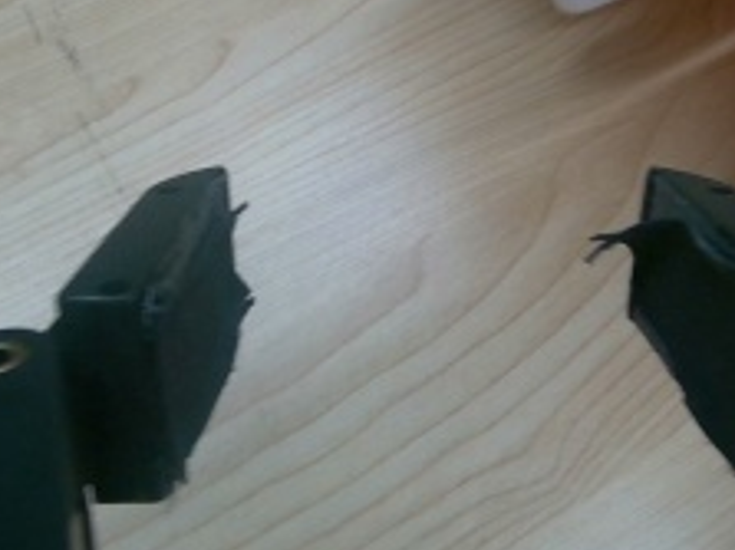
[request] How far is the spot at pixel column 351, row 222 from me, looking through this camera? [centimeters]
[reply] Around 21.6 centimeters.
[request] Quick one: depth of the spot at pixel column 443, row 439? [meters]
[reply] Its depth is about 0.194 meters.
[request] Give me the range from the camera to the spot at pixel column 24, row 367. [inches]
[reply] About 2.8 inches.
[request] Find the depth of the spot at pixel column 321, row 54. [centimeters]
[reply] Maybe 23.9 centimeters.
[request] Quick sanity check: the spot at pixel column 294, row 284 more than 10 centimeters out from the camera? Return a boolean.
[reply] True
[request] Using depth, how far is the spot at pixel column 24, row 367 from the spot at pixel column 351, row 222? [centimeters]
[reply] 14.9 centimeters or so.
